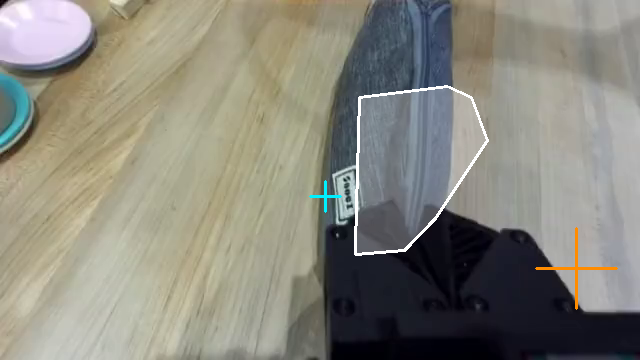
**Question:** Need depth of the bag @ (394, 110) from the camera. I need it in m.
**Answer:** 0.220 m

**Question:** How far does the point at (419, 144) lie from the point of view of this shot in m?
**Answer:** 0.210 m

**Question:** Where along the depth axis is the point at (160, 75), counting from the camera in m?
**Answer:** 0.311 m

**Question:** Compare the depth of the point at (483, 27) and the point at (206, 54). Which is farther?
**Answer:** The point at (483, 27)

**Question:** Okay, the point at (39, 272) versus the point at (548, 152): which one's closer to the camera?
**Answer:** The point at (39, 272)

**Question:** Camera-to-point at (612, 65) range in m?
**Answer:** 0.382 m

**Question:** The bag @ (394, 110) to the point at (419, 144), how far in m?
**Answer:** 0.027 m

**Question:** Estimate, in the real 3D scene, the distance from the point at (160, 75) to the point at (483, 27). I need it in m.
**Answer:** 0.329 m

